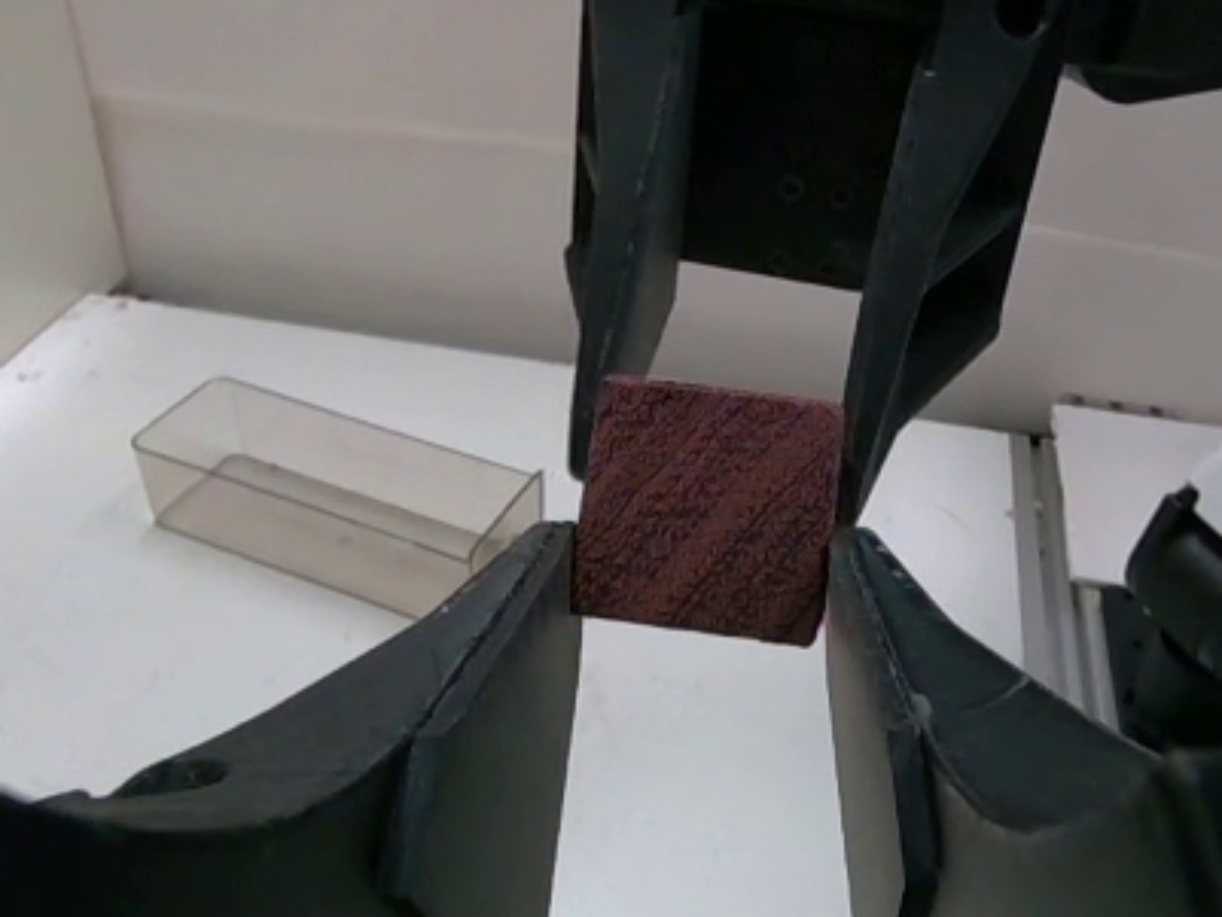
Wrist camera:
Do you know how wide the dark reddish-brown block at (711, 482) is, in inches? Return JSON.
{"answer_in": 1.2}

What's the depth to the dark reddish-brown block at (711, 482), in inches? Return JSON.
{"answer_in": 5.7}

